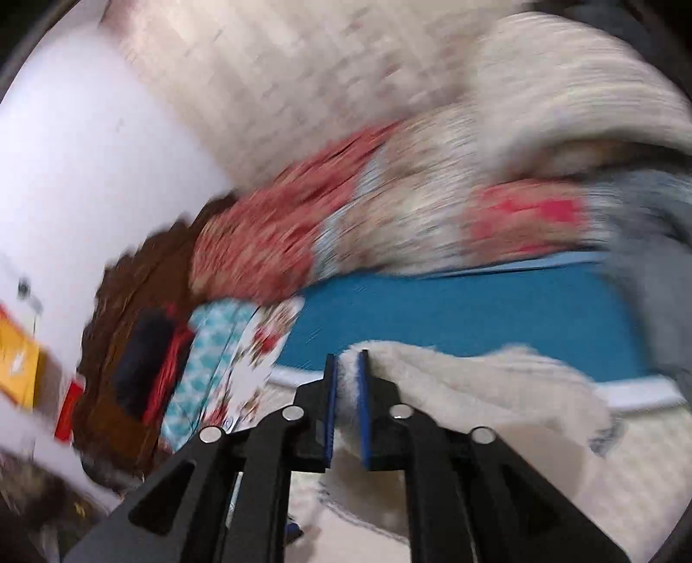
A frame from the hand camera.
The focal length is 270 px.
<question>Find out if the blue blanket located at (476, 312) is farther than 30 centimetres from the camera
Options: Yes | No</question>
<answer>Yes</answer>
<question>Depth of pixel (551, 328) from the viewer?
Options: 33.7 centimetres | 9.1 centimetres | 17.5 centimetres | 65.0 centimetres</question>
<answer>33.7 centimetres</answer>
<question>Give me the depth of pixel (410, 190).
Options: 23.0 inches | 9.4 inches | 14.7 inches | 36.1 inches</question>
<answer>23.0 inches</answer>
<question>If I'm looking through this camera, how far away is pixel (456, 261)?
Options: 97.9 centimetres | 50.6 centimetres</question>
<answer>50.6 centimetres</answer>
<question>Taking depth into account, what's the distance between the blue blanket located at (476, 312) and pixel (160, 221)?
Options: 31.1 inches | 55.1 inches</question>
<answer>55.1 inches</answer>
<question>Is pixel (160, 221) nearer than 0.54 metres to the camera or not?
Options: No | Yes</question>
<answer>No</answer>
